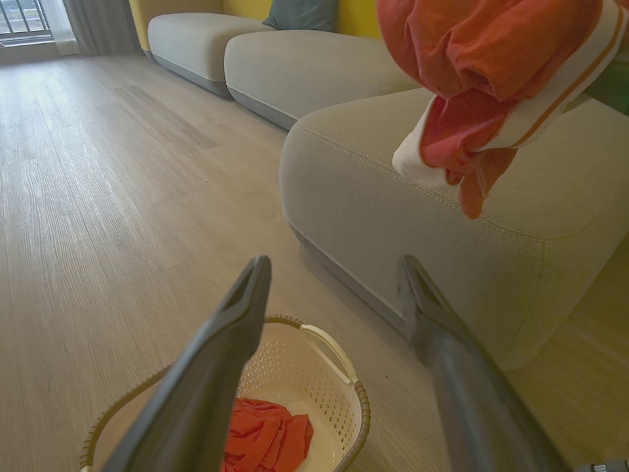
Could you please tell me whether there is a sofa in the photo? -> Yes, there is a sofa in the photo.
How far does the camera sit from the basket seen at (325, 374)? Use cm. -> 46.8cm.
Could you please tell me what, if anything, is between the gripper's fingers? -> Nothing, they are empty.
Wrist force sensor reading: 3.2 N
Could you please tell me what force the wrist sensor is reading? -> The wrist force sensor is reading 3.2 N.
Estimate how far from the lens the striped garment seen at (489, 73) is. Use cm. -> 15.2cm.
I need to know which of pixel (189, 139) and the seat seen at (424, 223) is farther from the camera. -> Pixel (189, 139).
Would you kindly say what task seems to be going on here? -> Clothes seem to be being gathered into a laundry basket.
Distance of pixel (259, 175) from the lens? Use cm. -> 116.9cm.
